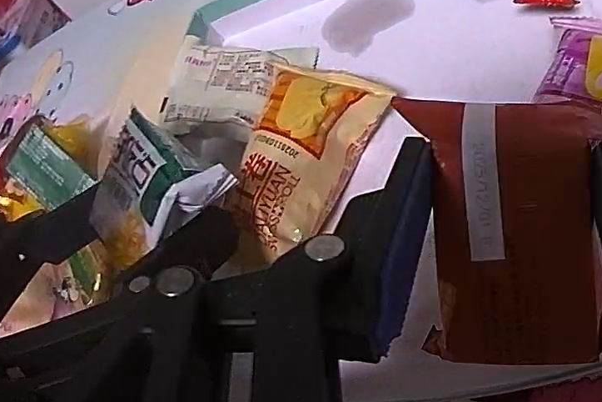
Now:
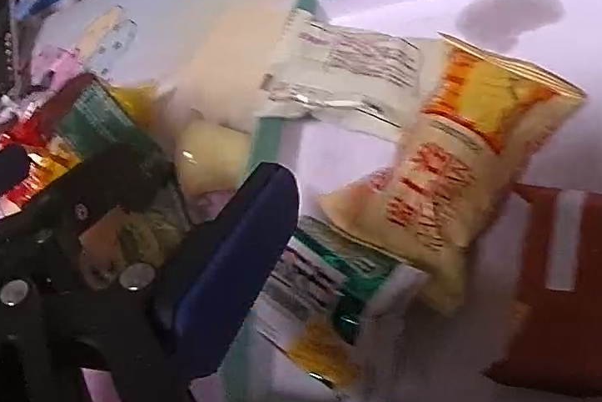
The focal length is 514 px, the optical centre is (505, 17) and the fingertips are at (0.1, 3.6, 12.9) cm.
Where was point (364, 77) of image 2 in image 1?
[236, 92]
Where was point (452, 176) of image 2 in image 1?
[276, 180]
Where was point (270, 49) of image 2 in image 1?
[169, 74]
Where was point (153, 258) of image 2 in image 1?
[93, 274]
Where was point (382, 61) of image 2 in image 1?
[252, 75]
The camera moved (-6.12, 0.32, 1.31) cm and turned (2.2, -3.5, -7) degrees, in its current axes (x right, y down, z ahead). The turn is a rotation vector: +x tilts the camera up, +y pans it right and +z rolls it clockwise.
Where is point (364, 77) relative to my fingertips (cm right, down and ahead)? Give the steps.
In image 1: (236, 92)
Lens distortion: too large to triangulate
Depth: about 22.7 cm
Right of the camera: about -6.4 cm
Down from the camera: about 2.7 cm
Offset = (right, down, depth) - fingertips = (-6.4, 2.7, 22.7) - (0.1, 3.6, 12.9) = (-6.5, -0.9, 9.8) cm
Between the fingers? no
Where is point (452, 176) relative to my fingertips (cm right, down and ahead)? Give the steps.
In image 1: (276, 180)
Lens distortion: too large to triangulate
Depth: about 16.7 cm
Right of the camera: about -1.8 cm
Down from the camera: about 5.3 cm
Offset = (right, down, depth) - fingertips = (-1.8, 5.3, 16.7) - (0.1, 3.6, 12.9) = (-1.9, 1.7, 3.8) cm
Between the fingers? no
